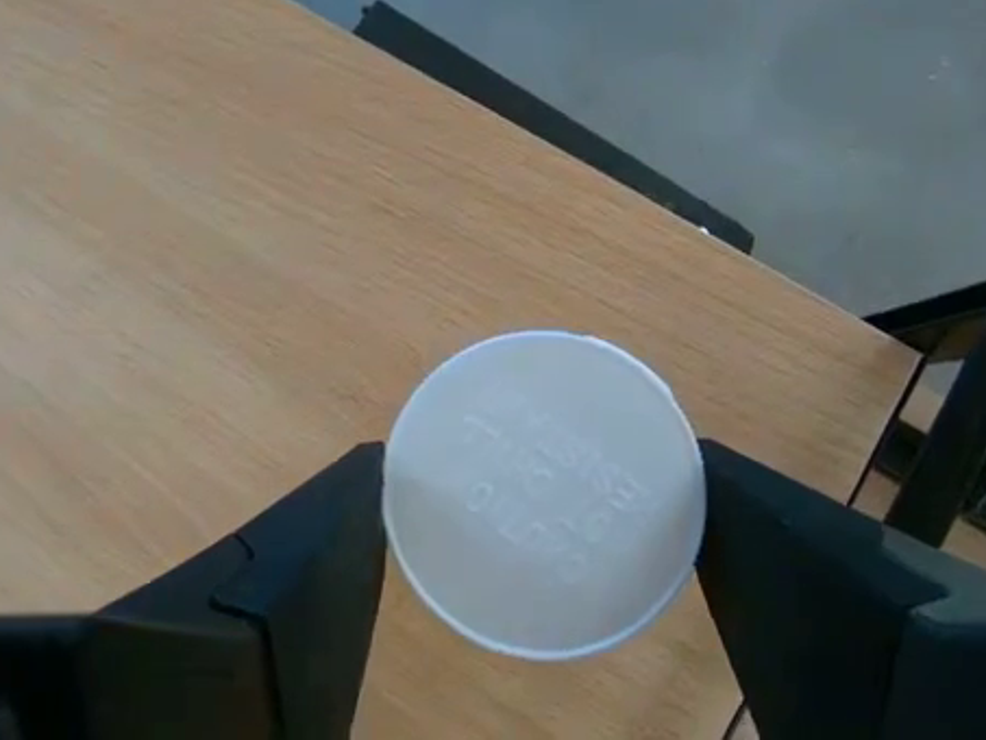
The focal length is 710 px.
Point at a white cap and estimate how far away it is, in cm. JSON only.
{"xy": [543, 501], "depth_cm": 9.5}
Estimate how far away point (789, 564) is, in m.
0.075
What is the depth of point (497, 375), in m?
0.099
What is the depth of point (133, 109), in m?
0.177
